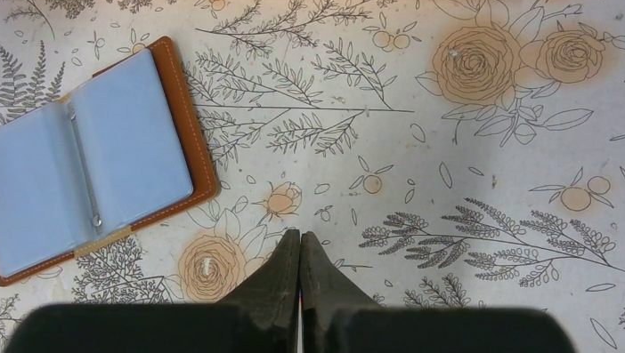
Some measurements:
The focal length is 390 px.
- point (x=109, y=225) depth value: 21.5 cm
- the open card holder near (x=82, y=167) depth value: 22.7 cm
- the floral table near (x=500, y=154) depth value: 18.2 cm
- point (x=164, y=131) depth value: 21.5 cm
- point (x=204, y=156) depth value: 21.2 cm
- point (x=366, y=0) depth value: 21.2 cm
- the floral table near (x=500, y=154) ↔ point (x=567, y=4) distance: 7.9 cm
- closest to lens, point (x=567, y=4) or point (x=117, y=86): point (x=567, y=4)
